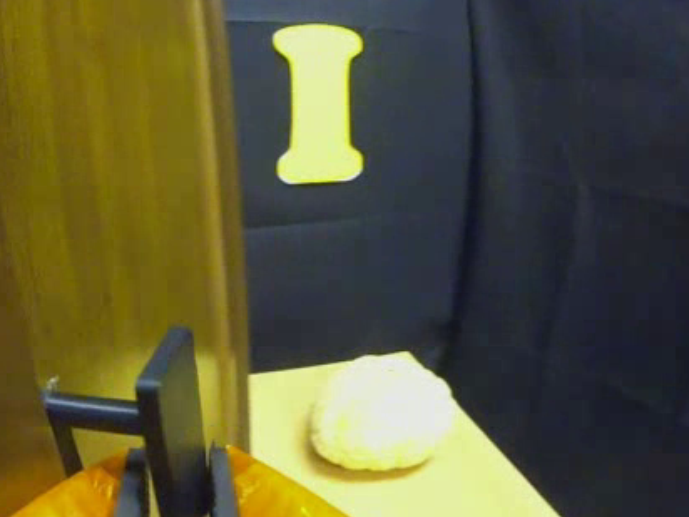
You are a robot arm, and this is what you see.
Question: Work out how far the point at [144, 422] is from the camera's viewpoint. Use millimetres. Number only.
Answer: 111

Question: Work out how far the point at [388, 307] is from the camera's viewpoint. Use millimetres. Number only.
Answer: 1160

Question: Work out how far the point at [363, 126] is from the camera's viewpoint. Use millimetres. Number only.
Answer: 980

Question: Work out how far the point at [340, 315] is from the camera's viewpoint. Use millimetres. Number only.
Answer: 1114

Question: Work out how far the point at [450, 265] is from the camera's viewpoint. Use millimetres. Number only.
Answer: 1194

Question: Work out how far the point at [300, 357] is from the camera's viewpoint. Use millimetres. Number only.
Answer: 1114

